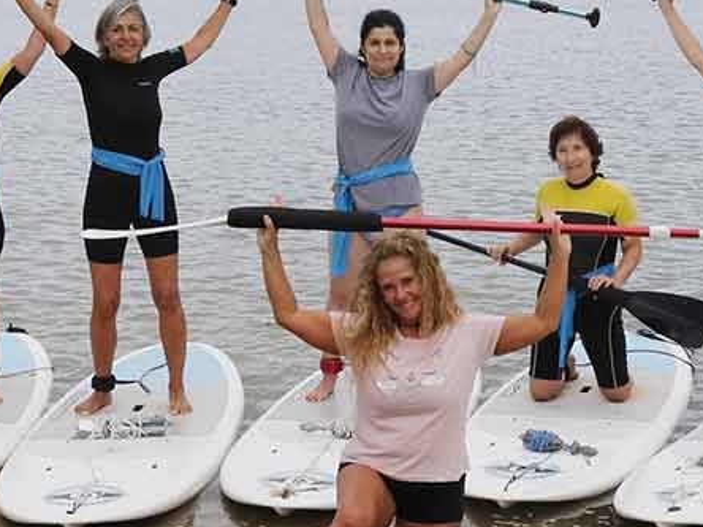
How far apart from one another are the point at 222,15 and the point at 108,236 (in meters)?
1.67

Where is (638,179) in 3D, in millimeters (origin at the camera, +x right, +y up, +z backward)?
(3186, 928, -17468)

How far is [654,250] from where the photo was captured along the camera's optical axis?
43.4 feet

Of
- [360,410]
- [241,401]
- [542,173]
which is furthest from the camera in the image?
[542,173]

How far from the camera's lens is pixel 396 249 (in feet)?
17.0

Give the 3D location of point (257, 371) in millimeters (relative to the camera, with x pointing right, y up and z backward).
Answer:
(-547, -633, -9553)

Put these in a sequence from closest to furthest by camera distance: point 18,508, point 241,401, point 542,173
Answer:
point 18,508
point 241,401
point 542,173

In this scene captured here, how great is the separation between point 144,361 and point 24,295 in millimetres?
3337

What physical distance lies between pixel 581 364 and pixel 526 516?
177cm

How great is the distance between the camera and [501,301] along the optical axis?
1134 cm

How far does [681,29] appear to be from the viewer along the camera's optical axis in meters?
7.58

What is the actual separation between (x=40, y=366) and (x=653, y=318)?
3.30 meters

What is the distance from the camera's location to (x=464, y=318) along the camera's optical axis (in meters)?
5.34

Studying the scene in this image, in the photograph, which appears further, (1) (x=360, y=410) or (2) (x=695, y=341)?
(2) (x=695, y=341)

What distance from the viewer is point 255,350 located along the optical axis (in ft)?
32.9

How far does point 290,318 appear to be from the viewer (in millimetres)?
5310

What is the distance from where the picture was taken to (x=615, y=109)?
2577 centimetres

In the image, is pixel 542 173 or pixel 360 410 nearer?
pixel 360 410

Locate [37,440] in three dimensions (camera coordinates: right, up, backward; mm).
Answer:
(-1415, -801, -7435)

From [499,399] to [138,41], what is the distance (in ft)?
8.15

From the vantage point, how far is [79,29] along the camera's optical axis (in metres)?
55.1

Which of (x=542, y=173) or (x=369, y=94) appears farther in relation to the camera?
(x=542, y=173)

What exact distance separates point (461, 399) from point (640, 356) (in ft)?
11.6
